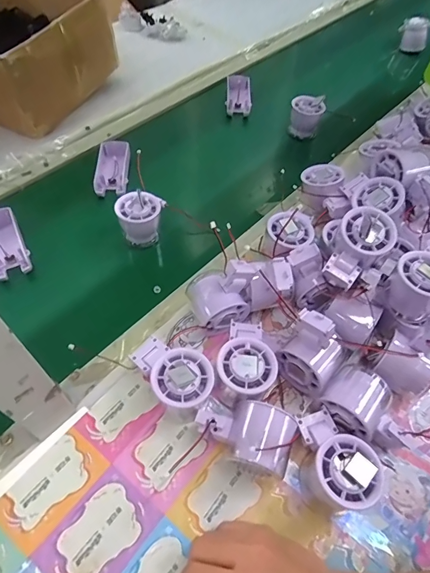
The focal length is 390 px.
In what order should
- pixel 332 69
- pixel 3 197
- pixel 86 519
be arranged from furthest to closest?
pixel 332 69 > pixel 3 197 > pixel 86 519

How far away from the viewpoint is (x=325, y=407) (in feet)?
1.242

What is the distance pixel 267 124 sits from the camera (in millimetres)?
1615

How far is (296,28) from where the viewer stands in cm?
92.4

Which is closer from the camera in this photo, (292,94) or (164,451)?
(164,451)

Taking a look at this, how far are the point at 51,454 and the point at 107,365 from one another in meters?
0.101

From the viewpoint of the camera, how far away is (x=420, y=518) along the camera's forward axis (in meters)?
0.363

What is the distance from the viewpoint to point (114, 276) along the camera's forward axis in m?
0.569

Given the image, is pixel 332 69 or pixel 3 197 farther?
pixel 332 69

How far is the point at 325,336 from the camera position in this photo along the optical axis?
366 mm

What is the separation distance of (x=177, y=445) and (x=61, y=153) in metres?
0.497

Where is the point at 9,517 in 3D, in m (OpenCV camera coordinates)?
(-0.174, 0.196, 0.330)

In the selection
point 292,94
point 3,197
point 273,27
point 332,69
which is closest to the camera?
point 3,197

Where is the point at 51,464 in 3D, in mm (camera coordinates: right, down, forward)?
(-150, 164, 356)

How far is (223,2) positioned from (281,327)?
1039 mm

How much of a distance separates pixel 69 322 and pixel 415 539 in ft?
1.518

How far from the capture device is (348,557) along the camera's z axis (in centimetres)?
34.0

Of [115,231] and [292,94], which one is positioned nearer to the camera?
[115,231]

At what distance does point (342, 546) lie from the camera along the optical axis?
343mm

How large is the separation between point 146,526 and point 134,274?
13.17 inches

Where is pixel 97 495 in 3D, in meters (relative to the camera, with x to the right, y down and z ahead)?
(-0.105, 0.187, 0.349)

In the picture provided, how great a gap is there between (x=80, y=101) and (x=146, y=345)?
488 millimetres

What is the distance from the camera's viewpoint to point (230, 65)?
829mm
